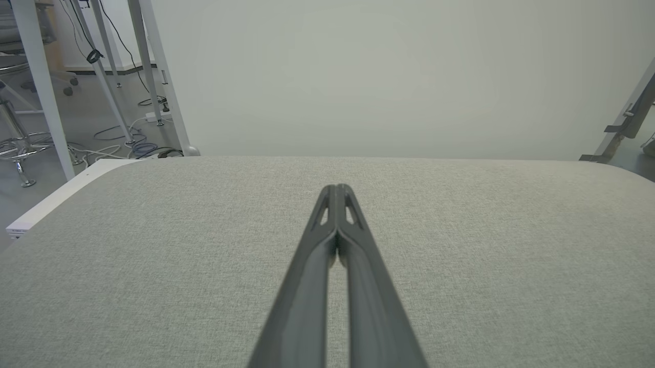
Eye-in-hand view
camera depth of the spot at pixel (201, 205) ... 33.6 cm
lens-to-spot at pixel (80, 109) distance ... 169.3 cm
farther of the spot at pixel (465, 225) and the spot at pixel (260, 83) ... the spot at pixel (260, 83)
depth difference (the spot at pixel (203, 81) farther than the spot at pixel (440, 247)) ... 34.5 cm
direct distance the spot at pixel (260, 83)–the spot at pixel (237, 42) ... 10.2 cm
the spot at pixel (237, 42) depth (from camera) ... 57.1 cm
